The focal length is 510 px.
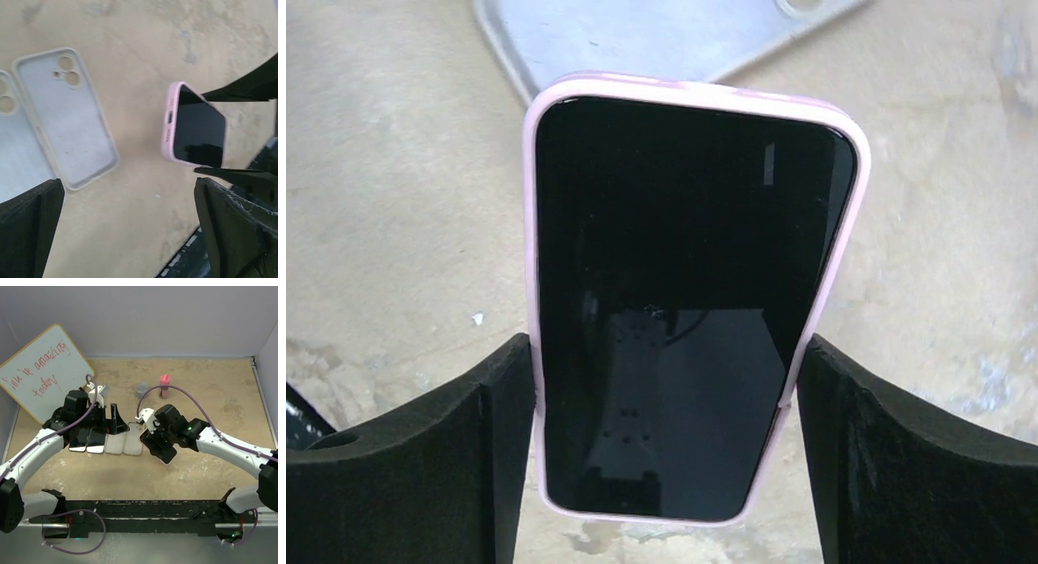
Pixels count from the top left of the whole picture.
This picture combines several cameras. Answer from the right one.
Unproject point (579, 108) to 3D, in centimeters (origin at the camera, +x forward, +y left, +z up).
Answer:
(10.0, 1.6, 3.4)

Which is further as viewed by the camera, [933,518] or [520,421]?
[520,421]

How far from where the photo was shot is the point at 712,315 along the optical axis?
12.5 centimetres

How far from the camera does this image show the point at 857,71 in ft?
0.694

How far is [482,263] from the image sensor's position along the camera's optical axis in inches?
9.15

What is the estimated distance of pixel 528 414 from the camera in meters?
0.127

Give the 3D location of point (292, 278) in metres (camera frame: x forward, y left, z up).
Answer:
(0.234, 0.168, 0.001)

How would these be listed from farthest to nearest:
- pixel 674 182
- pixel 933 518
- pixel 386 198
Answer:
pixel 386 198, pixel 674 182, pixel 933 518

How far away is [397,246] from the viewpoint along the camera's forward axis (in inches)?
9.05

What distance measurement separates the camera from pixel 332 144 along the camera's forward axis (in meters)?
0.218

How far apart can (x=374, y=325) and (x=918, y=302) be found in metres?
0.257

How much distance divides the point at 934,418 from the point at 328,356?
0.260 m

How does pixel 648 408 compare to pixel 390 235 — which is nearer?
pixel 648 408

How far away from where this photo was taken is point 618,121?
0.331 ft

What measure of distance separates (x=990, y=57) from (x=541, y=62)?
0.613ft

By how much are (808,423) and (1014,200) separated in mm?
174

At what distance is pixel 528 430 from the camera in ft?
0.414
